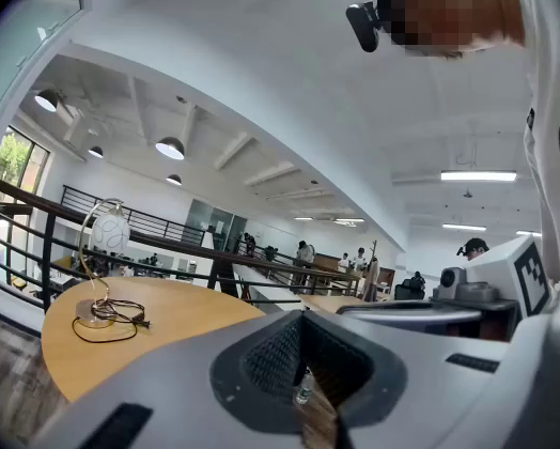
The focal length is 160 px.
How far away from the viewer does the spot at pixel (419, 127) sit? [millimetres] 1908 mm
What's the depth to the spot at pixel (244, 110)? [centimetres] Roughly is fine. 133 cm
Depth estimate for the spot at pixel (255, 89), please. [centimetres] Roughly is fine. 139 cm
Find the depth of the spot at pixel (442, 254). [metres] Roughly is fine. 3.57 m
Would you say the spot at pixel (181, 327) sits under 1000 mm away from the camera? yes
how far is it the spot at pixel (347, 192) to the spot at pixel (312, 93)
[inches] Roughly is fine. 59 in
